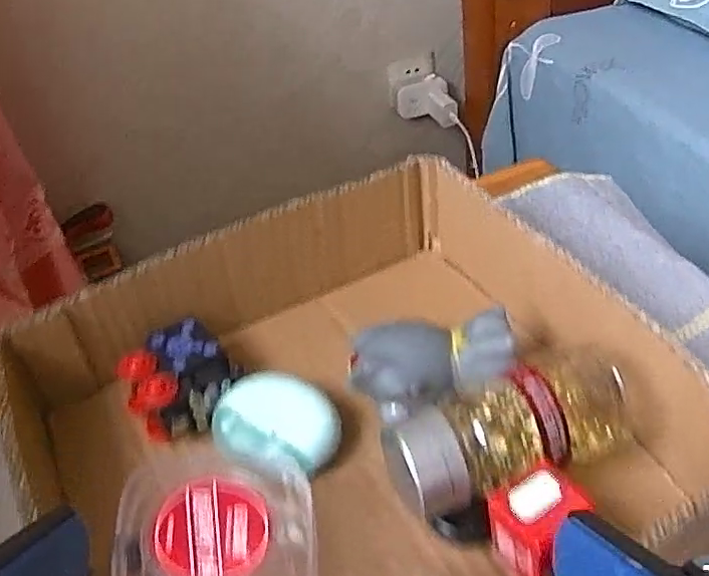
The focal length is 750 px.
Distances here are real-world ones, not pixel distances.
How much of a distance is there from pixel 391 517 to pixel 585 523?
185 mm

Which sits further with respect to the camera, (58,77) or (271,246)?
(58,77)

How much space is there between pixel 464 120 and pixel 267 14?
14.12 inches

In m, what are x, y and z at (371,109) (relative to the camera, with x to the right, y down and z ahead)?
(0.028, -0.294, 1.213)

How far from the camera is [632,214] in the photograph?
1.611ft

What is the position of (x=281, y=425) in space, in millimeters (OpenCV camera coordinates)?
(-31, 59, 315)

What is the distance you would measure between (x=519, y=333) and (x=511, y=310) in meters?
0.014

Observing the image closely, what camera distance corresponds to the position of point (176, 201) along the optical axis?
113.7 cm

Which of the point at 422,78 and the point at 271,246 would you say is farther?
the point at 422,78

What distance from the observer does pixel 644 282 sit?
421 mm

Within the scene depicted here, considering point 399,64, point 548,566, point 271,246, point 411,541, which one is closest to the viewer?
point 548,566

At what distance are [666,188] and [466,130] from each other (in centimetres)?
44.1

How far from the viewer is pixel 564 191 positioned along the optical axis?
1.622 feet

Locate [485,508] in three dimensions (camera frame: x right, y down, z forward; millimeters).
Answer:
(50, 82, 269)

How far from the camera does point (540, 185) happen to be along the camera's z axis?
500mm

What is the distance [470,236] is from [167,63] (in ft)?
2.469

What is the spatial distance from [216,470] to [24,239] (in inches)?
25.54

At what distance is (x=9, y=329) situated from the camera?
0.331 meters

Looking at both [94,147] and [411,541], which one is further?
[94,147]

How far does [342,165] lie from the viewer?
1.248 meters

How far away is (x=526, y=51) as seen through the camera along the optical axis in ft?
3.183

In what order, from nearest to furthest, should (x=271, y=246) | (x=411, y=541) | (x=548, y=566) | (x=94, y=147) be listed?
(x=548, y=566) < (x=411, y=541) < (x=271, y=246) < (x=94, y=147)

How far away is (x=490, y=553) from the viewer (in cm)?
28.1
